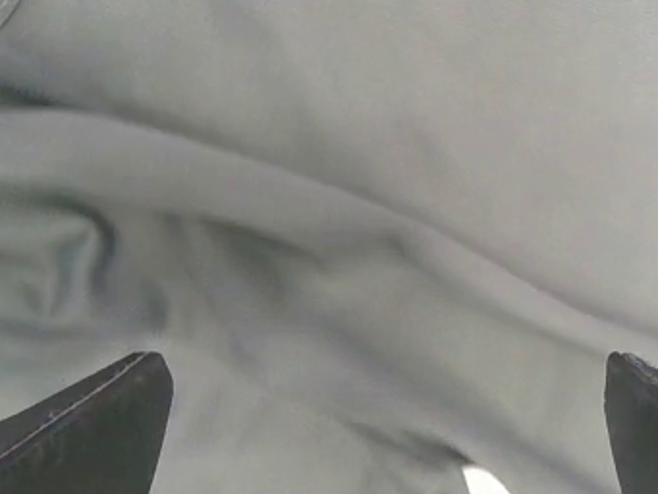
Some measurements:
Is the grey fabric at <384, 97> less than 70 millimeters from where the fingers end? (Y/N) N
